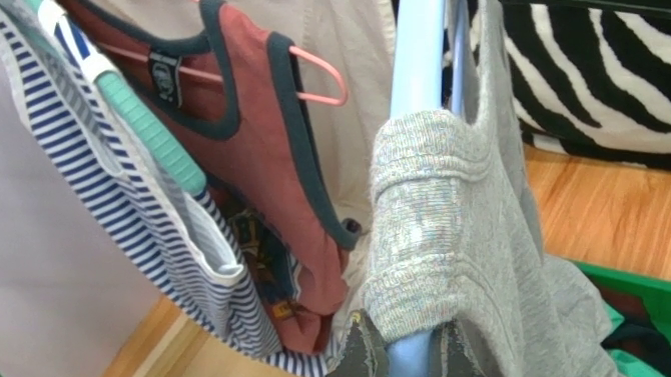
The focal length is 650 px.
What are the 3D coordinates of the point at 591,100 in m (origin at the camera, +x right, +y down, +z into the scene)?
(0.293, -0.102, 0.726)

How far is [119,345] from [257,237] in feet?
1.032

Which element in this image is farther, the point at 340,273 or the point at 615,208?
the point at 615,208

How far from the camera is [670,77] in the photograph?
0.672 m

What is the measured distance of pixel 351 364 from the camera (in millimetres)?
106

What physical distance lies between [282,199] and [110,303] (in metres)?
0.402

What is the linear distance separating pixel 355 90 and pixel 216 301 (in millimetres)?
227

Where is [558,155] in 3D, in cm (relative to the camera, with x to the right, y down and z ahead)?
(28.7, -4.3, 81.5)

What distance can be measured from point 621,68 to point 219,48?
45.4 centimetres

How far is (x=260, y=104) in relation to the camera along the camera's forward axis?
0.484 meters

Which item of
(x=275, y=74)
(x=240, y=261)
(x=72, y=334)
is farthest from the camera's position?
(x=72, y=334)

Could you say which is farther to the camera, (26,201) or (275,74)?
(26,201)

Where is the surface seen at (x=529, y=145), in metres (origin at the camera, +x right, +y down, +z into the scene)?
(0.257, -0.057, 0.844)

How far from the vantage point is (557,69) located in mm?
735

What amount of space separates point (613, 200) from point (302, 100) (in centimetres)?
45.1

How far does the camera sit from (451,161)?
136 millimetres

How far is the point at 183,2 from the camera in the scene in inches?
24.31

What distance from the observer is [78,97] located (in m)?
0.568

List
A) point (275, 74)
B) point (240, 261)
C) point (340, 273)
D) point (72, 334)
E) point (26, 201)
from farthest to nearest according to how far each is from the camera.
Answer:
point (72, 334) → point (26, 201) → point (340, 273) → point (240, 261) → point (275, 74)

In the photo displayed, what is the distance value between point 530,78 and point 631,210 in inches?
7.67

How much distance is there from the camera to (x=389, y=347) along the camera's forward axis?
0.119 meters

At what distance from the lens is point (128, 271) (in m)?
0.864
